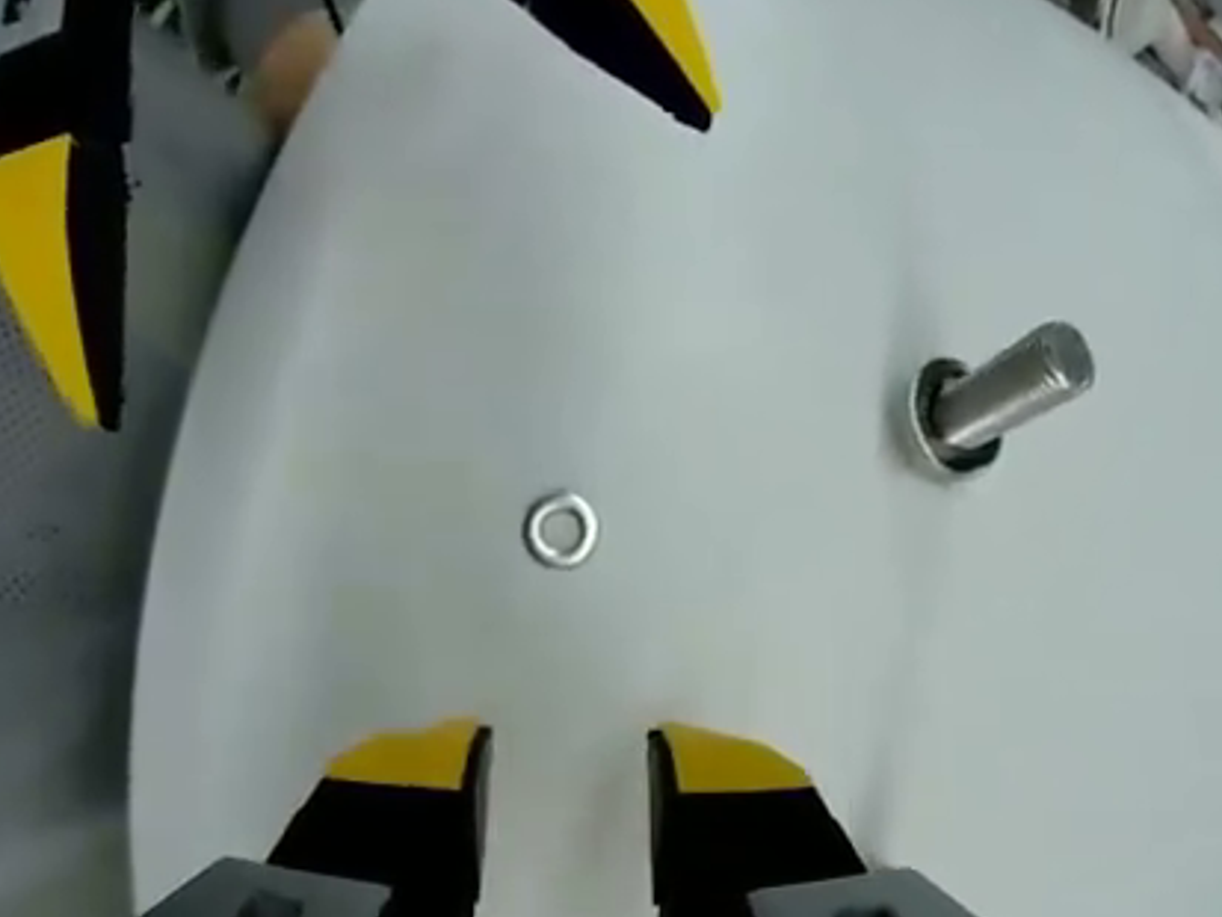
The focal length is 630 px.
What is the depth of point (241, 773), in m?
0.15
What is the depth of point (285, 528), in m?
0.16
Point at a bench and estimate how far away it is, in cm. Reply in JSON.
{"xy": [818, 90], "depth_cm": 20.6}
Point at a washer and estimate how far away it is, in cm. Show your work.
Location: (560, 528)
Endpoints: (524, 544), (594, 521)
Apparent span = √((594 − 524)² + (544 − 521)²) = 74 px
Physical span ≈ 1.9 cm
Depth = focal length × physical span ÷ apparent span = 630 × 1.9 ÷ 74 = 16.2 cm
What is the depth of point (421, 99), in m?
0.20
